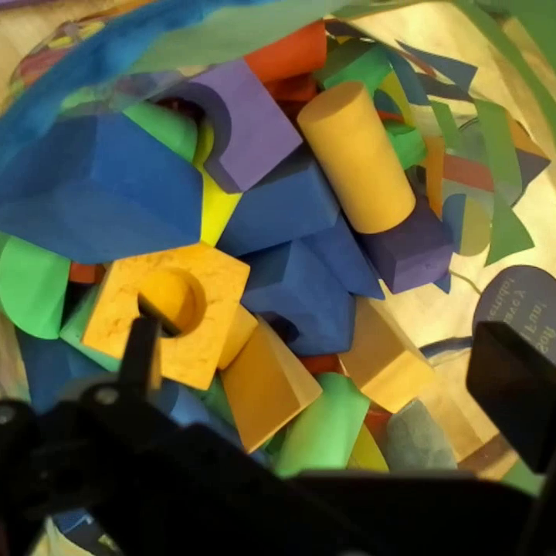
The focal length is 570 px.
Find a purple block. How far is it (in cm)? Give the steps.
Position in the image: (410, 252)
Opposite edges: (378, 270), (447, 228)
Span in the image = sqrt((447 - 378)**2 + (270 - 228)**2) = 81 px
Real span ~ 4.6 cm
Distance from the camera = focal length * real span / span in the image = 570 * 4.6 / 81 = 32.4 cm
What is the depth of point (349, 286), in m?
0.359
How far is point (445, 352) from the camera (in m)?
0.455
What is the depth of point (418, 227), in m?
0.334
